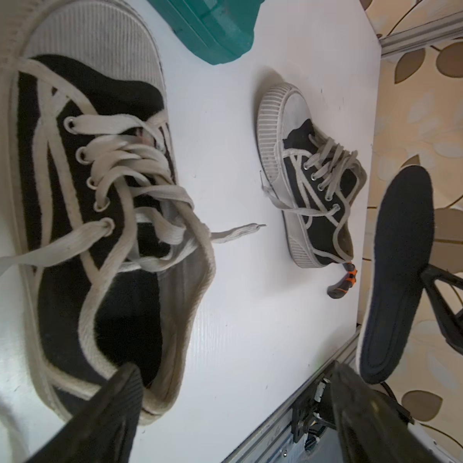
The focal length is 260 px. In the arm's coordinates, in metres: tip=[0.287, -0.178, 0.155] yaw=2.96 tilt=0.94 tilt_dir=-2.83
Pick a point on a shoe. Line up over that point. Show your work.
Shoe: pixel (316, 176)
Spot straight below the gripper: (85, 297)
Gap right in the image: about 0.228 m
Gap up in the image: about 0.094 m
Image right, in the arm's axes = (cos(yaw), sin(yaw)) = (cos(2.96), sin(2.96)) = (-0.984, 0.181)
Image up, in the arm's axes = (-sin(yaw), cos(yaw)) = (-0.181, -0.984)
Move = gap right * image right + gap up * image up = 0.228 * (-0.984, 0.181) + 0.094 * (-0.181, -0.984) = (-0.241, -0.051) m
Goal = tip + move = (0.287, -0.178) + (-0.241, -0.051) = (0.046, -0.229) m
Distance to move = sqrt((-0.241)^2 + (-0.051)^2) = 0.246 m
Lined up before the move (within 0.02 m)? 0.246 >= 0.02, so no
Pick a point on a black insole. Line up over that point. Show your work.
Black insole: pixel (403, 238)
Spot straight below the gripper: (85, 297)
Gap right in the image: about 0.261 m
Gap up in the image: about 0.028 m
Image right, in the arm's axes = (cos(yaw), sin(yaw)) = (cos(2.96), sin(2.96)) = (-0.984, 0.181)
Image up, in the arm's axes = (-sin(yaw), cos(yaw)) = (-0.181, -0.984)
Move = gap right * image right + gap up * image up = 0.261 * (-0.984, 0.181) + 0.028 * (-0.181, -0.984) = (-0.262, 0.020) m
Goal = tip + move = (0.287, -0.178) + (-0.262, 0.020) = (0.025, -0.158) m
Distance to move = sqrt((-0.262)^2 + 0.020^2) = 0.263 m
Lined up before the move (within 0.02 m)? 0.263 >= 0.02, so no
